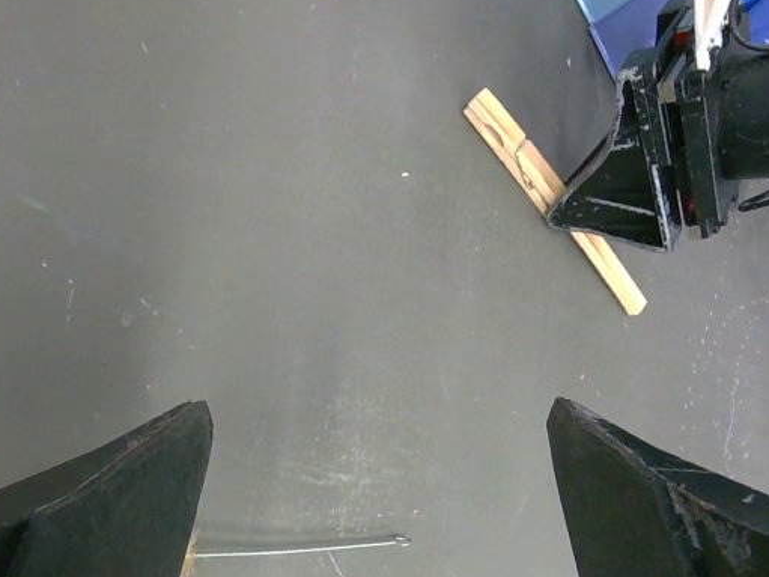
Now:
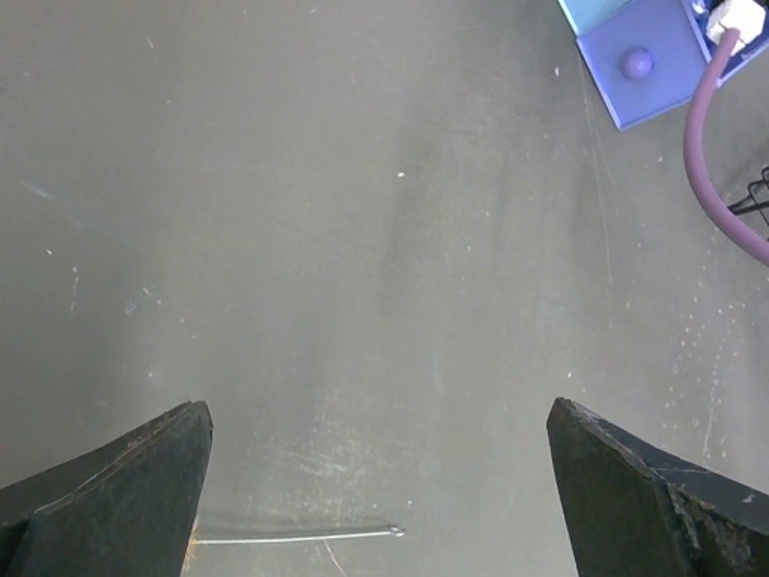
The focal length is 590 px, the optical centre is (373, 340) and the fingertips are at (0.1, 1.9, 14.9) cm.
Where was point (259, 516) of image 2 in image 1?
[260, 527]
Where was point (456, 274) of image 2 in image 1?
[463, 276]
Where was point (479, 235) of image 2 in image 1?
[487, 235]
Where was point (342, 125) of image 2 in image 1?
[343, 125]
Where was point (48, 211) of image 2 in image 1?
[42, 223]
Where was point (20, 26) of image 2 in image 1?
[10, 33]
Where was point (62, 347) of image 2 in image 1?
[58, 360]
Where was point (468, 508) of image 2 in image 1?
[476, 516]
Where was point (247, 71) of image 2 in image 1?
[245, 72]
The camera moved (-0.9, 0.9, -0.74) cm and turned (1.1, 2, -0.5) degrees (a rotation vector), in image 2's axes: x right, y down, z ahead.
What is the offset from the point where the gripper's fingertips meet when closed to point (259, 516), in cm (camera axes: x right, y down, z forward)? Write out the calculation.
Same point in image 1: (260, 527)
Lens distortion: small
With the camera's turn undone = (260, 527) rotated by (-1.1, -2, 0.5) degrees = (236, 540)
Parallax in y = 540 − 516 = 24 px
Pixels from centre = 540 − 340 = 200 px
Depth = (focal length × move down − pixels from centre × move ahead) / parallax = (590 × 0.9 − 200 × (-0.74)) / 24 = (531 − (-148)) / 24 = 679 / 24 = 28.3 cm
Right of the camera = (x − centre x) × depth / focal length = (259 − 373) × 28.3 / 590 = -5.5 cm
Down from the camera = (y − centre y) × depth / focal length = (516 − 340) × 28.3 / 590 = 8.4 cm
From the fingertips = (right, down, depth) − fingertips = (-5.5, 8.4, 28.3) − (0.1, 1.9, 14.9) = (-5.6, 6.5, 13.4) cm
Between the fingers? no
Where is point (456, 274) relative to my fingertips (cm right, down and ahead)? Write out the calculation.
Same point in image 1: (463, 276)
Lens distortion: small
With the camera's turn undone = (463, 276) rotated by (-1.1, -2, 0.5) degrees = (442, 288)
Parallax in x = 442 − 456 = -14 px
Pixels from centre = 442 − 373 = 69 px
Depth = (focal length × move right − pixels from centre × move ahead) / parallax = (590 × (-0.9) − 69 × (-0.74)) / (-14) = (-531 − (-51.06)) / (-14) = -479.94 / (-14) = 34.3 cm
Right of the camera = (x − centre x) × depth / focal length = (456 − 373) × 34.3 / 590 = 4.8 cm
Down from the camera = (y − centre y) × depth / focal length = (274 − 340) × 34.3 / 590 = -3.8 cm
From the fingertips = (right, down, depth) − fingertips = (4.8, -3.8, 34.3) − (0.1, 1.9, 14.9) = (4.7, -5.7, 19.4) cm
Between the fingers? no
